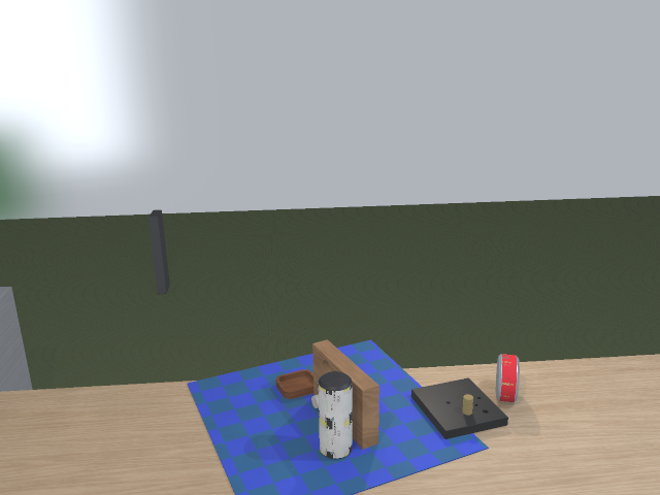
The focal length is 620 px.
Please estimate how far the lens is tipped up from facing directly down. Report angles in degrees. approximately 70 degrees
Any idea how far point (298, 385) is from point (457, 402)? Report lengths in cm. approximately 30.0 cm
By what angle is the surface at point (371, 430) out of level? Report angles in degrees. approximately 90 degrees
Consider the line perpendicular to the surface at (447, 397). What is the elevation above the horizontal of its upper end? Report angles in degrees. approximately 89 degrees
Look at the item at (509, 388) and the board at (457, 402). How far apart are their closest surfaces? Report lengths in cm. approximately 1.4 cm
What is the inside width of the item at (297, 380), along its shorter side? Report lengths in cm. approximately 5.4 cm
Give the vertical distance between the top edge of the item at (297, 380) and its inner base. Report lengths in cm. approximately 0.9 cm
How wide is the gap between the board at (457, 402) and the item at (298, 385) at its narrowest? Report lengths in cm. approximately 17.3 cm
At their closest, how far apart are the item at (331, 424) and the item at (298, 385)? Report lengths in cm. approximately 14.2 cm
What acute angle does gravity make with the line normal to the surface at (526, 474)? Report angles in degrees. approximately 0 degrees
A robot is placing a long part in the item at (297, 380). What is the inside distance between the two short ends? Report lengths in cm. approximately 6.3 cm
